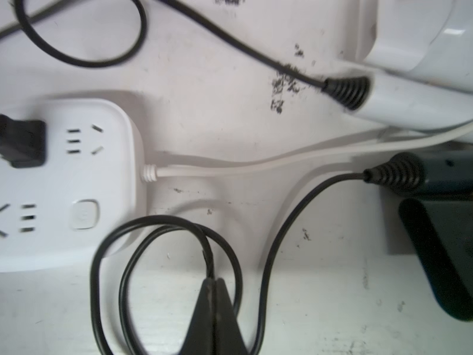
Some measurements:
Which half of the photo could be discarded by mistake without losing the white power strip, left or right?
Right.

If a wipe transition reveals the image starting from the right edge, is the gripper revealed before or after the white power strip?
Before.

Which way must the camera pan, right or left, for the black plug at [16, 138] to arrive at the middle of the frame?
Left.

